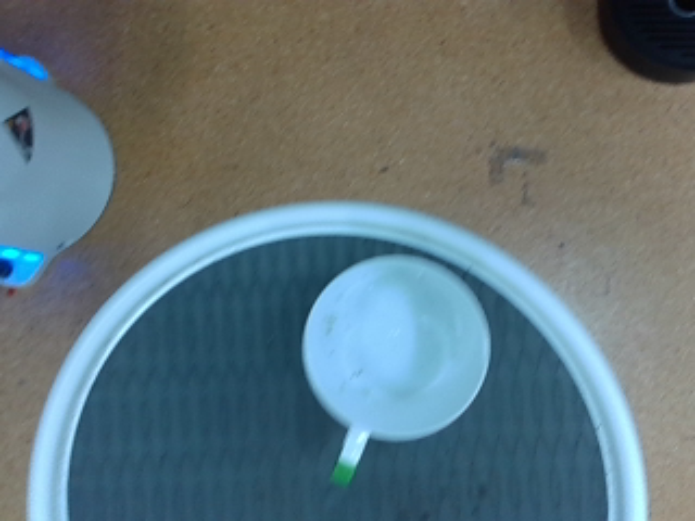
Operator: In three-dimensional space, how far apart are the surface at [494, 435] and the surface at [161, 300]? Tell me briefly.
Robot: About 7 inches.
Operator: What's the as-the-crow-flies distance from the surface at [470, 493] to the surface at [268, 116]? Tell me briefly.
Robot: Just about 13 inches.
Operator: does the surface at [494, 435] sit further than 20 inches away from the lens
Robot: nope
